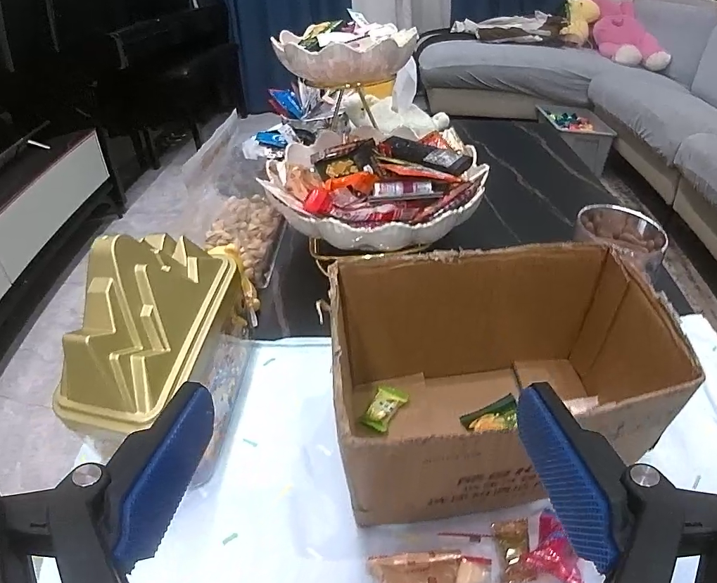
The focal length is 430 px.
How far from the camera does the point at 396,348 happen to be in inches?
14.65

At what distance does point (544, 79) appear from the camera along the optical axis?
155.5cm

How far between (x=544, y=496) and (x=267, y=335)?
12.86 inches

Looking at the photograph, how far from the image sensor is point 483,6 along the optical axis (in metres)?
2.05

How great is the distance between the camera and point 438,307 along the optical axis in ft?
1.12

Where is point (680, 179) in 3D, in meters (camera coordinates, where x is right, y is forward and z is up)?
(0.986, 1.027, 0.331)

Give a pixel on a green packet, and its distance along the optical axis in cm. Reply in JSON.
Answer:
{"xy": [384, 407], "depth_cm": 36.2}

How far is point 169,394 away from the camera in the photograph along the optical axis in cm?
28.9

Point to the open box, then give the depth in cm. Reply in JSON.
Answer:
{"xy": [511, 347], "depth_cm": 38.3}

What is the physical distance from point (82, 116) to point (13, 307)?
830 millimetres

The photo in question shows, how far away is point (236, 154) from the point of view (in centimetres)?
56.7

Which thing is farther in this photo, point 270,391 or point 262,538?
point 270,391

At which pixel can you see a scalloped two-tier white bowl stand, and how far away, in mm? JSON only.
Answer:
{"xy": [371, 208], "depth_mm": 472}

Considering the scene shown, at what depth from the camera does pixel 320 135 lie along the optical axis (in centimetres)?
61.0

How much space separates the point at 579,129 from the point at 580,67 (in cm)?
35.1

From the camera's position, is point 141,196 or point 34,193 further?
point 141,196

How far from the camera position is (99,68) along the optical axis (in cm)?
122.4

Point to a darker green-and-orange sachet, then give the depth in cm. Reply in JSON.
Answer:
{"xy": [493, 415], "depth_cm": 35.6}

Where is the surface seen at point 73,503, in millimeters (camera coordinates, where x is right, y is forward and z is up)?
(-53, 61, -40)

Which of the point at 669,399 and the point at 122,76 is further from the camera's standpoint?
the point at 122,76

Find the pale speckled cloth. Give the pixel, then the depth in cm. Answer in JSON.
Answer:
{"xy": [265, 531], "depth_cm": 30.3}

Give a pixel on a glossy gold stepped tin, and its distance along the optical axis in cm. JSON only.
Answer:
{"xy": [145, 334], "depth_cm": 29.8}

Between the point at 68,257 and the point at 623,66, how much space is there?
8.210 feet
